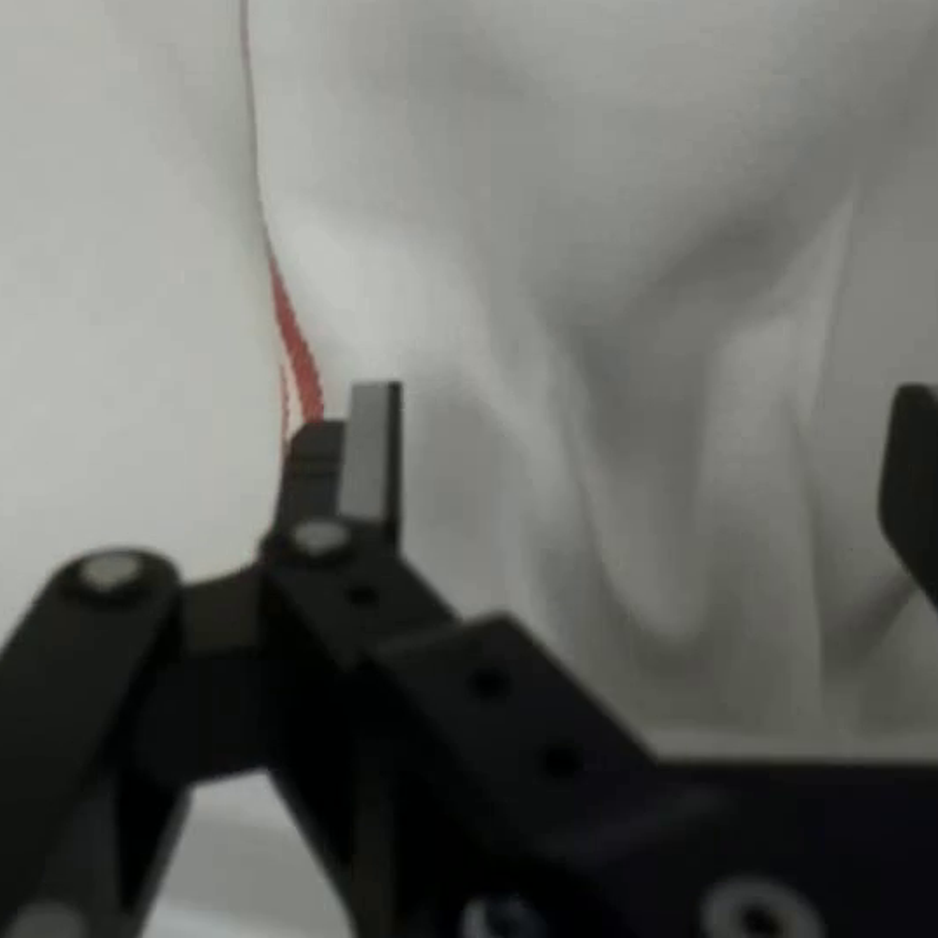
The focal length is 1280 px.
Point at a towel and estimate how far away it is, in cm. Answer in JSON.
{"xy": [589, 9], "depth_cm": 18.9}
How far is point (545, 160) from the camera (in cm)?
19.4
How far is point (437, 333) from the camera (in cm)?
19.6
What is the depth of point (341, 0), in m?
0.193
